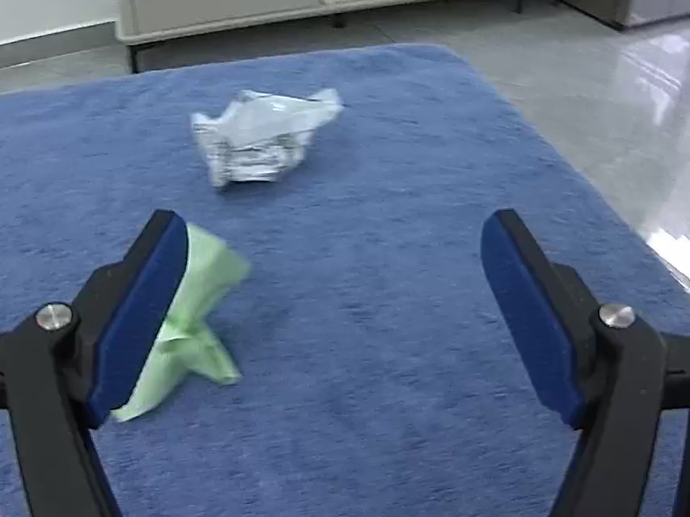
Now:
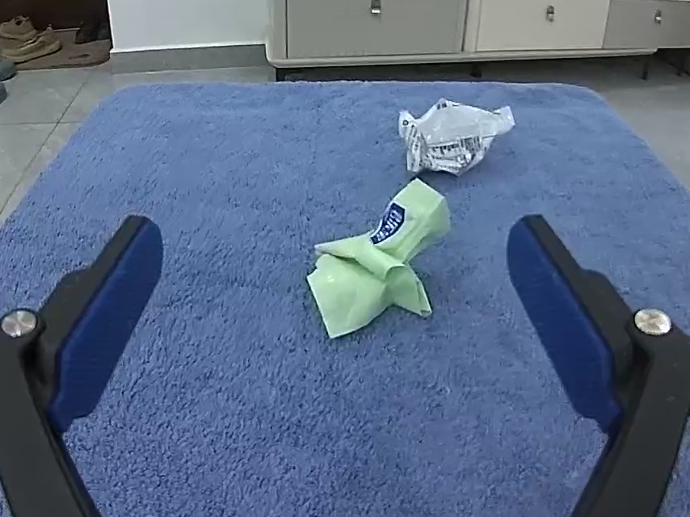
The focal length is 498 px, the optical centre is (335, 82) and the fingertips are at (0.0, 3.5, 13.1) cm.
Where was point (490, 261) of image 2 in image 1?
[313, 298]
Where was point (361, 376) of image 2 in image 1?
[161, 466]
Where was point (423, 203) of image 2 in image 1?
[199, 255]
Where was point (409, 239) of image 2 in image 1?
[188, 301]
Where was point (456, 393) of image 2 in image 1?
[275, 481]
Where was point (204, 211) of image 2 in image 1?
out of view
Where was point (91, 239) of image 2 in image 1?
out of view
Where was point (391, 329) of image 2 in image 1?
[191, 404]
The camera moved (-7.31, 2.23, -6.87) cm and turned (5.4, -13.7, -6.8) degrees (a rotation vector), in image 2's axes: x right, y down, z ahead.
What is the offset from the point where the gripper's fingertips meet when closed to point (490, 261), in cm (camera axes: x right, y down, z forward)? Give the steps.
Match in image 1: (313, 298)
Lens distortion: noticeable, but triangulation still works here
Without the rotation = (313, 298) rotated by (-5.4, 13.7, 6.8) degrees = (405, 362)
Disparity in y = 362 - 261 = 101 px
Pixels from centre = 362 - 82 = 280 px
Depth = (focal length * move down - pixels from centre * move ahead) / disparity = (498 * 2.23 - 280 * (-6.87)) / 101 = (1110.54 - (-1923.6)) / 101 = 3034.14 / 101 = 30.0 cm
Right of the camera ≈ 10.1 cm
Down from the camera ≈ 11.7 cm
From the fingertips = (right, down, depth) - fingertips = (10.1, 11.7, 30.0) - (0.0, 3.5, 13.1) = (10.1, 8.2, 16.9) cm
Between the fingers? no
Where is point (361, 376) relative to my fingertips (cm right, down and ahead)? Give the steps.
Match in image 1: (161, 466)
Lens distortion: too large to triangulate
Depth ≈ 23.0 cm
Right of the camera ≈ 1.4 cm
Down from the camera ≈ 15.5 cm
From the fingertips = (right, down, depth) - fingertips = (1.4, 15.5, 23.0) - (0.0, 3.5, 13.1) = (1.4, 12.0, 9.9) cm
Between the fingers? no
